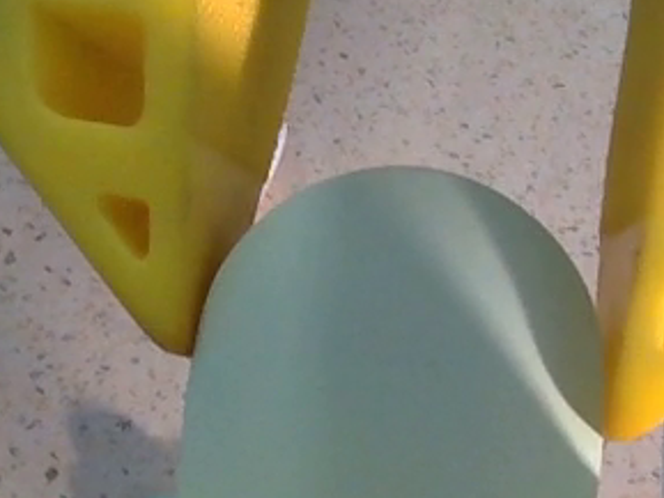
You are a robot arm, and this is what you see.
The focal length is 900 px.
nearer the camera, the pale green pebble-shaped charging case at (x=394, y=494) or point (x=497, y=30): the pale green pebble-shaped charging case at (x=394, y=494)
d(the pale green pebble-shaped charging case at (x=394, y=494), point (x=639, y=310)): 2.7 centimeters
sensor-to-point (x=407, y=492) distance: 7.9 centimeters
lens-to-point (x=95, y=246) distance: 8.4 centimeters
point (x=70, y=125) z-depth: 8.0 centimeters
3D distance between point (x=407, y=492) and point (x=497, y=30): 35.4 centimeters
